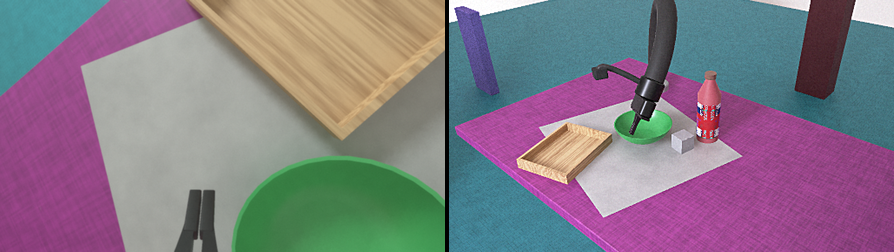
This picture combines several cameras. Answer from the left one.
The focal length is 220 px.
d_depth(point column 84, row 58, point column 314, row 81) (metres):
0.065
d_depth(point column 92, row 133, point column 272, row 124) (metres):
0.053
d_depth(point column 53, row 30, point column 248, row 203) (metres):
1.144
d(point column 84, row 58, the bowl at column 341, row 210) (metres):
0.318
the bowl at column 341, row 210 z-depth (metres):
0.194
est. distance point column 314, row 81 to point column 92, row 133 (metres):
0.251
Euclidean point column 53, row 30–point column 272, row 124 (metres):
1.638
